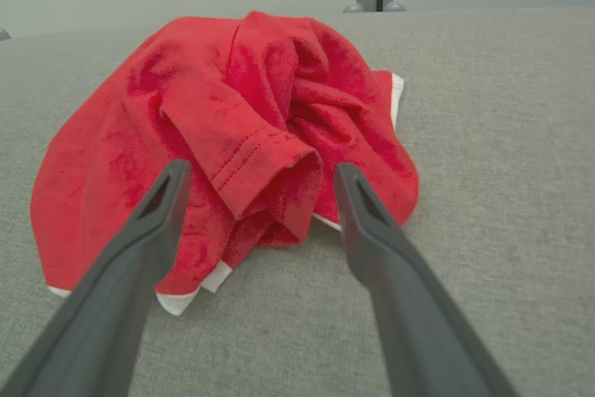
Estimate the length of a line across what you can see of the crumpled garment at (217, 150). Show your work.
Actual size ≈ 25.1 cm
Endpoints: (31, 225), (400, 77)
Size in pixels = sqrt((400 - 31)^2 + (225 - 77)^2) = 398 px
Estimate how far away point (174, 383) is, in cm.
16.2
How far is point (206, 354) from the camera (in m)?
0.17
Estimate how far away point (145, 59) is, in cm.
16.5
